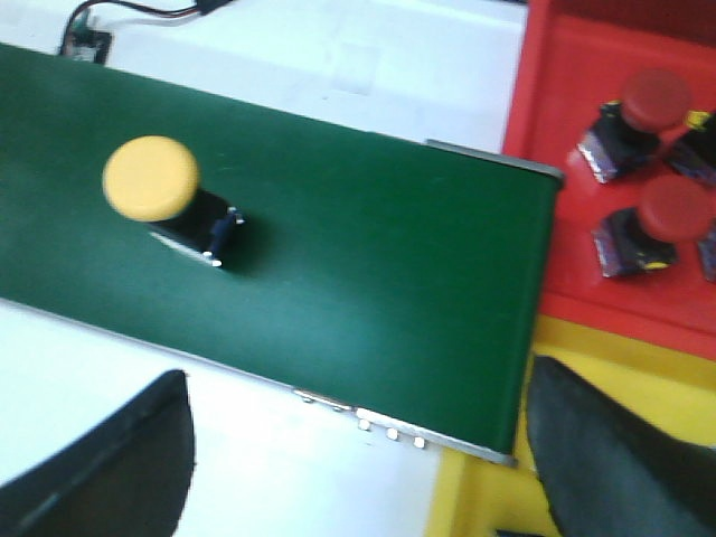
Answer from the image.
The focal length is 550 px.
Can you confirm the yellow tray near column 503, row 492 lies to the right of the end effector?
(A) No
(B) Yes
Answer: B
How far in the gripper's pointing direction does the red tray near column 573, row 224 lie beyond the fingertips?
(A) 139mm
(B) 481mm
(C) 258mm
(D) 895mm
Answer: C
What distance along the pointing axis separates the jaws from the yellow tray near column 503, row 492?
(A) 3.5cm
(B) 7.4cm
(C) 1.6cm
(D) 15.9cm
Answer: D
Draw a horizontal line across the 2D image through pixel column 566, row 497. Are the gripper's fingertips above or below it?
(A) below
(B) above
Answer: B
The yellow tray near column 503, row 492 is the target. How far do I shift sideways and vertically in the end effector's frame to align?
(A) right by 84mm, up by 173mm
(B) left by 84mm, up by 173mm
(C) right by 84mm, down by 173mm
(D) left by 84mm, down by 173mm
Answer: C
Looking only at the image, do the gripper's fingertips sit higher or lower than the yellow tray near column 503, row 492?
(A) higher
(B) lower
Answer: A
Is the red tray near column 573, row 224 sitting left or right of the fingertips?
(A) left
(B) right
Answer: B
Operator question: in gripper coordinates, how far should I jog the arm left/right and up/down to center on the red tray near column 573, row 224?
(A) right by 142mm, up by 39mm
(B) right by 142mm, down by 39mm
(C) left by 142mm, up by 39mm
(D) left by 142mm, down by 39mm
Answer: B
